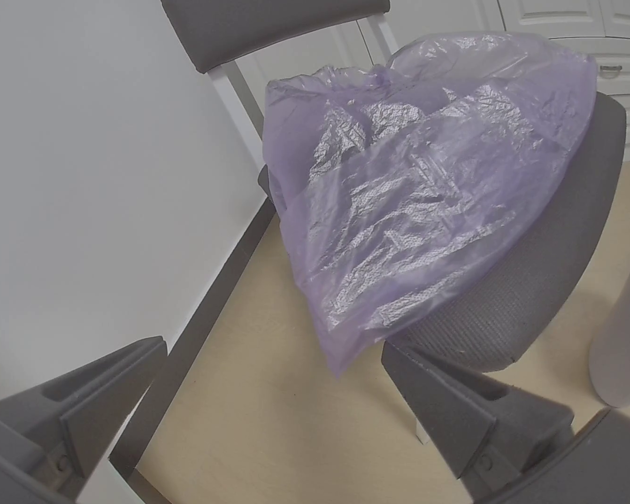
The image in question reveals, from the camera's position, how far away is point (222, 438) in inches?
18.21

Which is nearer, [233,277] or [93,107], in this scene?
[93,107]

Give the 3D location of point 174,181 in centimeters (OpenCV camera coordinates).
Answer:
(-42.1, -21.1, 63.5)

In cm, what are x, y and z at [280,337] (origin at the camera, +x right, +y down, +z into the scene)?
(-8.8, 23.1, 64.0)

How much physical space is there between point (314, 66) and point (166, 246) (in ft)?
2.261

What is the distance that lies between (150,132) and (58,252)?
0.424 metres

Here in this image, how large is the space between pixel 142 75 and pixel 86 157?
13.53 inches

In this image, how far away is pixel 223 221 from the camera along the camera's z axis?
0.821 metres

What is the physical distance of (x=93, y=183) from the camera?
407 mm

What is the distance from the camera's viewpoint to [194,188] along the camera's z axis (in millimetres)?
703

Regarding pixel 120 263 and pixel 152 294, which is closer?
pixel 120 263

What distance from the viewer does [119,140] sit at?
461 millimetres

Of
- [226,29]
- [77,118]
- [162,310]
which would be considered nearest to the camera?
[226,29]

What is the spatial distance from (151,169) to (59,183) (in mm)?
259

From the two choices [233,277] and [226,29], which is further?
[233,277]

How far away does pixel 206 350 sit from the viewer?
676mm

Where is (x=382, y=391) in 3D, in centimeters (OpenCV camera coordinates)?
(14.2, 27.9, 45.9)

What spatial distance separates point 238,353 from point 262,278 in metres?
0.287

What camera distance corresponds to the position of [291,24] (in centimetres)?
27.4

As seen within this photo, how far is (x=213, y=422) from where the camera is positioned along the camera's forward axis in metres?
0.498

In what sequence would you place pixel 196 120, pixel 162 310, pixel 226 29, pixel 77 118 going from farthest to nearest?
pixel 196 120 > pixel 162 310 > pixel 77 118 > pixel 226 29

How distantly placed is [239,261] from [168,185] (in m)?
0.383

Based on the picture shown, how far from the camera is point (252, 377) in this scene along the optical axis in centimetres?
57.1
